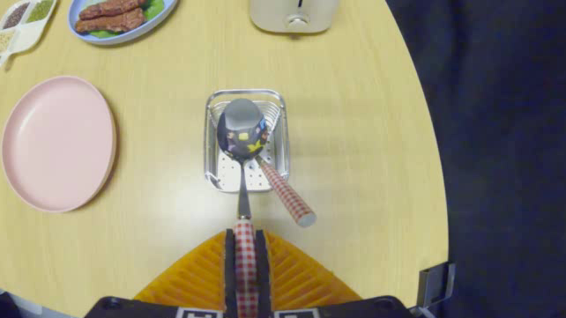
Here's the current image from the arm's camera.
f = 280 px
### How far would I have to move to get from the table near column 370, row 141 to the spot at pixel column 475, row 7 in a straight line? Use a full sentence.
distance from the table near column 370, row 141 to the spot at pixel column 475, row 7 is roughly 22.2 inches

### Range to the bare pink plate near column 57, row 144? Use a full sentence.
The camera depth at the bare pink plate near column 57, row 144 is 12.1 inches.

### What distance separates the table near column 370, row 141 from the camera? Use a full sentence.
The table near column 370, row 141 appears at a camera distance of 14.9 inches.

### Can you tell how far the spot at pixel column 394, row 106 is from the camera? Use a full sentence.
Seen from the camera, the spot at pixel column 394, row 106 lies at a depth of 15.6 inches.

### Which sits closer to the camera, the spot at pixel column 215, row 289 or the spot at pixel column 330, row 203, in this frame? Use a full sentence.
Comparing how far the spot at pixel column 215, row 289 and the spot at pixel column 330, row 203 are from the camera, the nearer is the spot at pixel column 215, row 289.

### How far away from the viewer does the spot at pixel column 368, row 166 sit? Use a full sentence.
The spot at pixel column 368, row 166 is at a depth of 14.6 inches.

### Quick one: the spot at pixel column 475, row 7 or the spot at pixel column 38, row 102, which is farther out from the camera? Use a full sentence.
Between the spot at pixel column 38, row 102 and the spot at pixel column 475, row 7, the greater distance from the camera belongs to the spot at pixel column 475, row 7.

